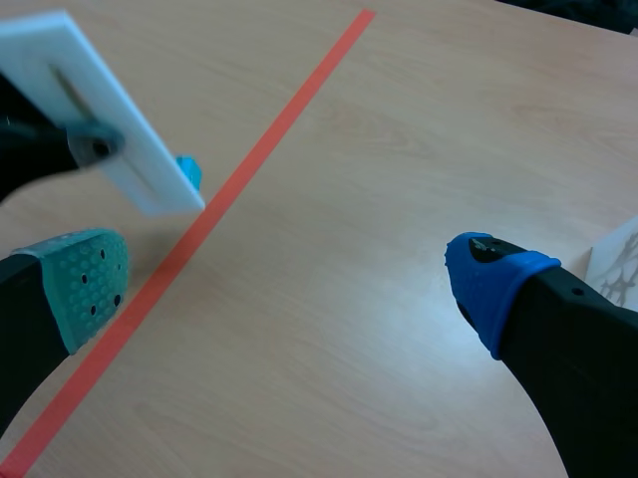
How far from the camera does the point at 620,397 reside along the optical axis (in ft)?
0.206

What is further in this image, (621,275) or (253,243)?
(253,243)

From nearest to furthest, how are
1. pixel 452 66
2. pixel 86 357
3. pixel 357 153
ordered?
1. pixel 86 357
2. pixel 357 153
3. pixel 452 66

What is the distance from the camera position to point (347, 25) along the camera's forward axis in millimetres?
513

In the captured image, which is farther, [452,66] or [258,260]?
[452,66]

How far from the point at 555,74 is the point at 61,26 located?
50.1 centimetres

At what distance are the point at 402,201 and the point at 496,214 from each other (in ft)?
0.298

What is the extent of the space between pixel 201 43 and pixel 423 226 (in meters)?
0.371

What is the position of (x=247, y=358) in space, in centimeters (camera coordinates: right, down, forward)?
(-6.2, 9.7, 31.1)

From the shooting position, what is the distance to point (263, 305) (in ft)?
1.091

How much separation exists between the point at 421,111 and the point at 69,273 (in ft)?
1.363

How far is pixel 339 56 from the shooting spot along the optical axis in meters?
0.483

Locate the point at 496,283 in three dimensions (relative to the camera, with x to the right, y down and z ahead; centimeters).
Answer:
(4.2, 1.1, 9.5)

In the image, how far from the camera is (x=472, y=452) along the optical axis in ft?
0.914

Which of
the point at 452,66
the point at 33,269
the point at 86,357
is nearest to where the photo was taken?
the point at 33,269

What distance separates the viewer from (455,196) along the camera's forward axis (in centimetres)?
38.3

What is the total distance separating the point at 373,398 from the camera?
0.972 feet

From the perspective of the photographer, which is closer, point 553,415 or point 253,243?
point 553,415

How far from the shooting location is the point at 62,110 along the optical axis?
20.8 cm

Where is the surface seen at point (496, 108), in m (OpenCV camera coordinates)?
(0.195, -0.146, 0.438)

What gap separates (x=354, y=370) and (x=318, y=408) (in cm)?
3.9

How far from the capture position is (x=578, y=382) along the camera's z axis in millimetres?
72

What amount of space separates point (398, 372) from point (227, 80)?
1.239 feet
